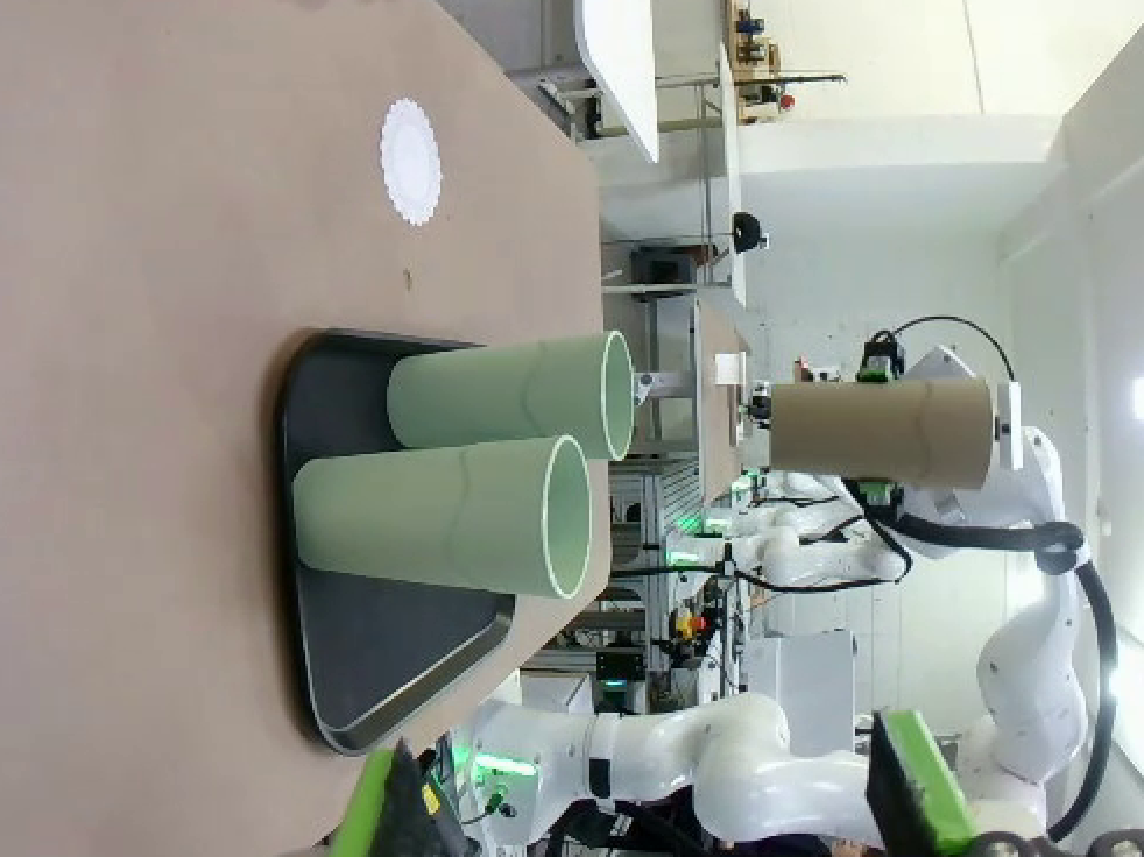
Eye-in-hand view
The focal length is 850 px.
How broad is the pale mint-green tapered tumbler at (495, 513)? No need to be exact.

roughly 7 cm

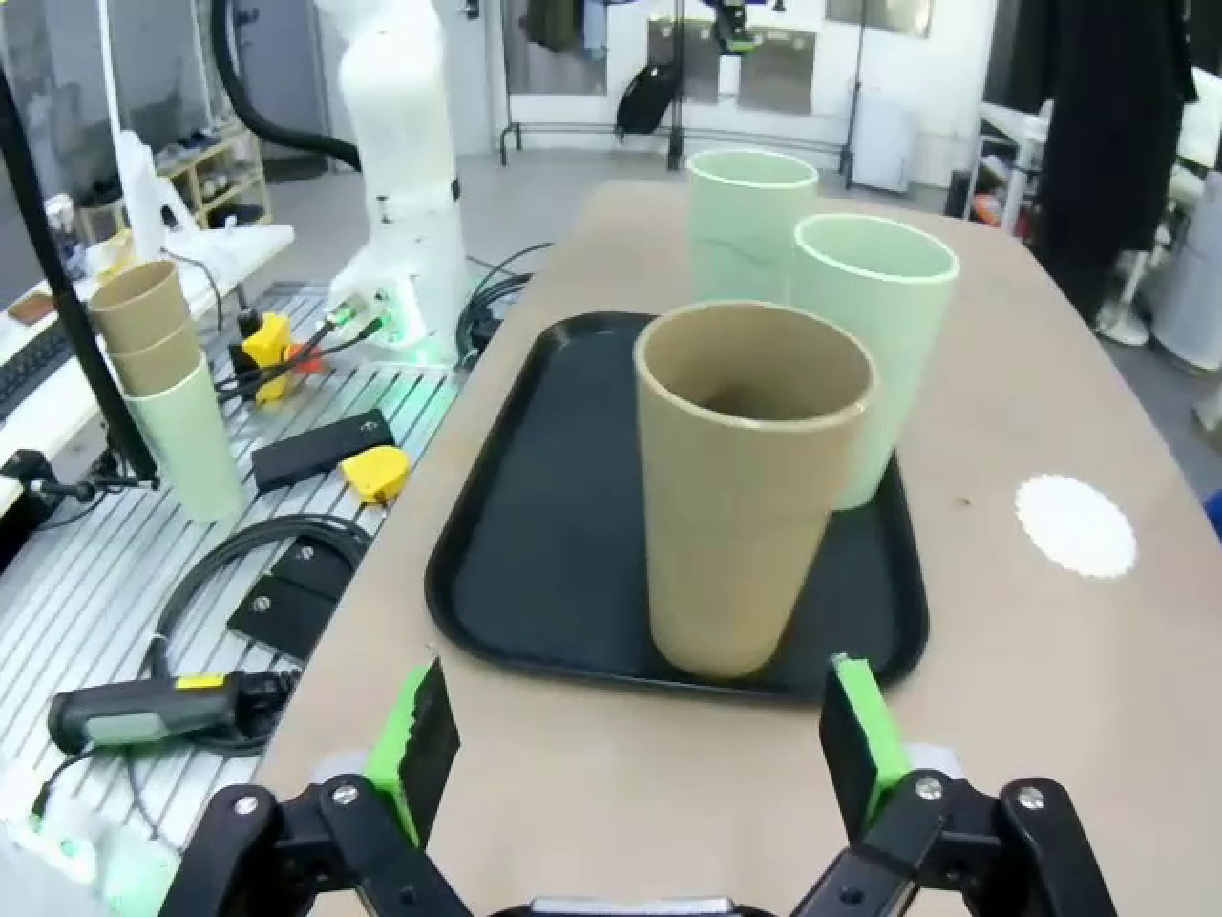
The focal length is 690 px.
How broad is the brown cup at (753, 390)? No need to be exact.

roughly 7 cm

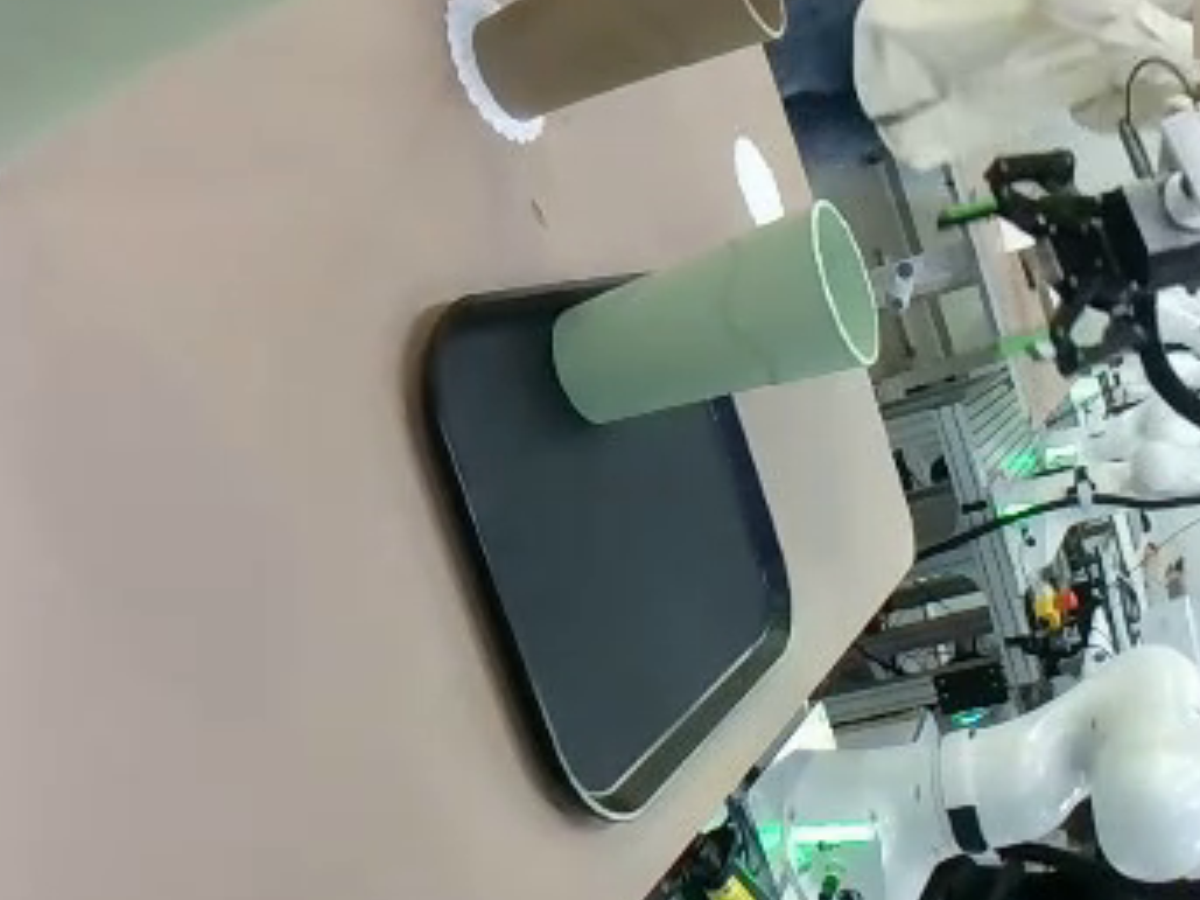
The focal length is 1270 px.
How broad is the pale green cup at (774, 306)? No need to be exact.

roughly 7 cm

